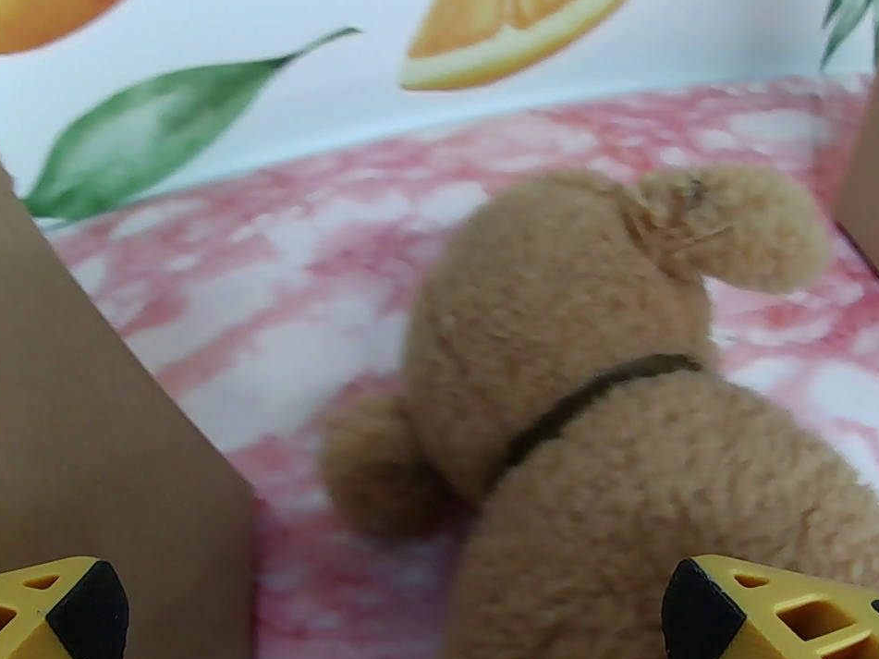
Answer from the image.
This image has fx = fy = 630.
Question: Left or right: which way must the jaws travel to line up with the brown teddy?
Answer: Right.

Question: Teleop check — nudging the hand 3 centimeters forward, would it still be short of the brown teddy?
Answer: yes

